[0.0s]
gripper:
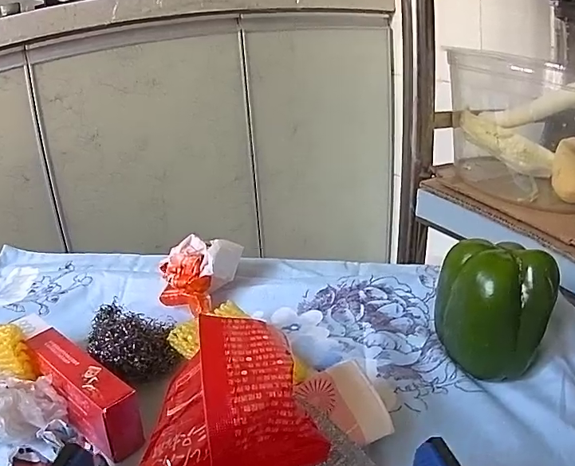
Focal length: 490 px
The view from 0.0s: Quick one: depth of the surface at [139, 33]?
78.7 cm
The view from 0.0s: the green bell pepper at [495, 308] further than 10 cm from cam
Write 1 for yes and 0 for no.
1
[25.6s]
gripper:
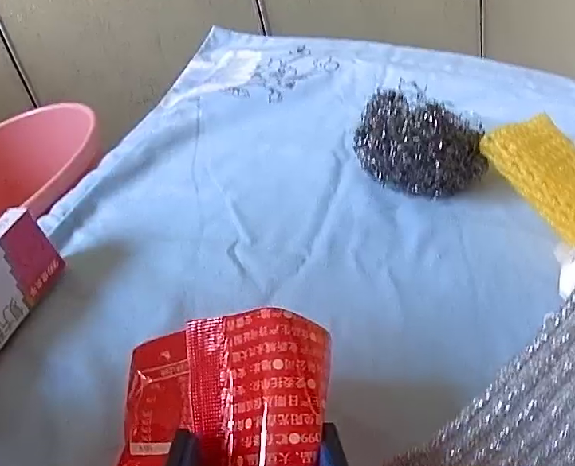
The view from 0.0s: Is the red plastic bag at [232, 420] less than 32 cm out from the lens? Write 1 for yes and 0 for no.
1
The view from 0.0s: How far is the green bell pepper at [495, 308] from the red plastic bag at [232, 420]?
17.5 cm
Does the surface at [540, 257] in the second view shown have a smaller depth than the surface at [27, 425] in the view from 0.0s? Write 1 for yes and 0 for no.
1
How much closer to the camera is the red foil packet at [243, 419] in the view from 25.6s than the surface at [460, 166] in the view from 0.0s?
46.6 cm
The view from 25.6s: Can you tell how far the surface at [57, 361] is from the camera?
19.9 cm
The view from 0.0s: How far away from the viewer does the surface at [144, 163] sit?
87.2 cm
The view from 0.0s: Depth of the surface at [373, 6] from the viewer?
100.5 cm
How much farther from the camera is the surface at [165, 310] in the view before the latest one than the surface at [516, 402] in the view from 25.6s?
25.8 cm
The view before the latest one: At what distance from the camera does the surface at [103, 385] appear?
24.9 cm
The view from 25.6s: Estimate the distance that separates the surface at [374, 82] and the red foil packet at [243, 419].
27.4 cm
